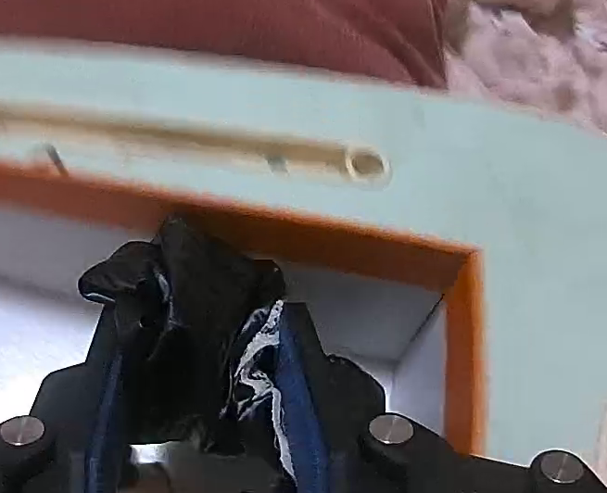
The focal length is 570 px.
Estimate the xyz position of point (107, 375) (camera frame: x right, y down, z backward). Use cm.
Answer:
(-3.0, 2.1, -8.4)

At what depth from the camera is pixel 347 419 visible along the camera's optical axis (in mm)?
83

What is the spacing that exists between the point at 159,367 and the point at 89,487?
4.4cm

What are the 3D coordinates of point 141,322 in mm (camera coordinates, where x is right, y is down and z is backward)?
(-30, 15, -103)

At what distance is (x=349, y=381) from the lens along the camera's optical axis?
0.301 ft

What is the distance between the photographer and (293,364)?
3.73 inches

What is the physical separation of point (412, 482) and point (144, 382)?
0.057 metres

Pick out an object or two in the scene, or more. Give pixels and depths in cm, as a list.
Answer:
- crumpled black bag (194, 287): 11.4 cm

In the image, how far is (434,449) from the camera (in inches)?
2.97

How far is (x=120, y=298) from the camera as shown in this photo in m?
0.108

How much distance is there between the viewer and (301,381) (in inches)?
3.56

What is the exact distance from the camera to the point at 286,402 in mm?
97

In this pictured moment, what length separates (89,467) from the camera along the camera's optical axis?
2.66 inches
